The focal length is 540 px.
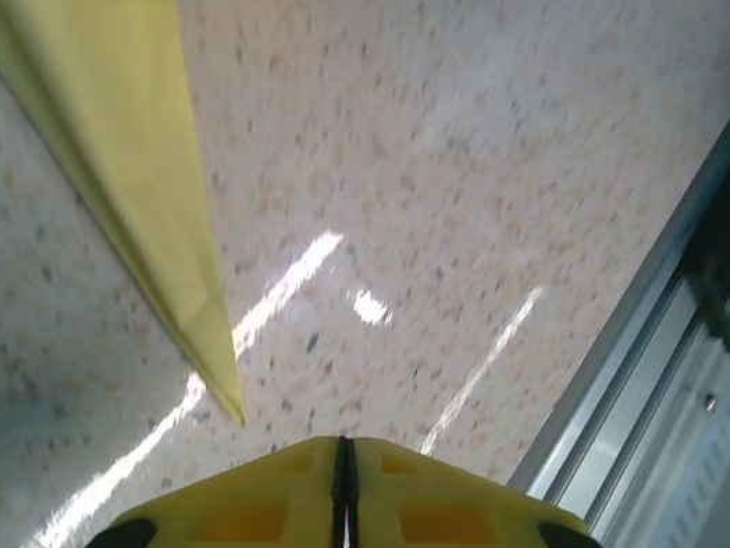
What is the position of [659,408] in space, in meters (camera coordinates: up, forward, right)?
(-0.062, 0.257, 0.136)

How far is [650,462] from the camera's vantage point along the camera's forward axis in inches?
9.99

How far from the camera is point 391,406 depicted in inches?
6.44

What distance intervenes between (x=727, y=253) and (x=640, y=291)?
6.6cm

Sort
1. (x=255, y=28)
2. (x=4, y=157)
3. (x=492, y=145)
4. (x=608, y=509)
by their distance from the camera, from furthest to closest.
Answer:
(x=608, y=509) → (x=492, y=145) → (x=255, y=28) → (x=4, y=157)

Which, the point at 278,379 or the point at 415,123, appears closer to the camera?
the point at 278,379

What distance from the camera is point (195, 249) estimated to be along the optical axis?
126mm

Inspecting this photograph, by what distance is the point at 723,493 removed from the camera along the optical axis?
0.982 feet

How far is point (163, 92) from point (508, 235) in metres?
0.12

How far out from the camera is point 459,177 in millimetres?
174

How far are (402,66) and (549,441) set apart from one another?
147mm

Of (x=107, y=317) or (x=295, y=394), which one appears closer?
(x=107, y=317)

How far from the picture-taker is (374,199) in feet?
0.51

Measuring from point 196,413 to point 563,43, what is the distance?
0.18 m

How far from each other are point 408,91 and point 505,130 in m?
0.04

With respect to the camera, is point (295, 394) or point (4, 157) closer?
point (4, 157)

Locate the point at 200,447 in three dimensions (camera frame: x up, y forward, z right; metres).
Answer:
(-0.042, 0.130, -0.040)

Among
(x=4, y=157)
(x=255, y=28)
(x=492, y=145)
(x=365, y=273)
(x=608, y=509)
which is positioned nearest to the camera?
(x=4, y=157)

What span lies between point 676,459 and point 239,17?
0.900 ft

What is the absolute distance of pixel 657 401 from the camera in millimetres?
255

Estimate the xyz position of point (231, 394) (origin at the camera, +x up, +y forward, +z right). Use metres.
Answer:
(-0.030, 0.133, -0.033)

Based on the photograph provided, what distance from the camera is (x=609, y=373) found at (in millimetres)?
231

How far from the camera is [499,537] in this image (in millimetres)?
62
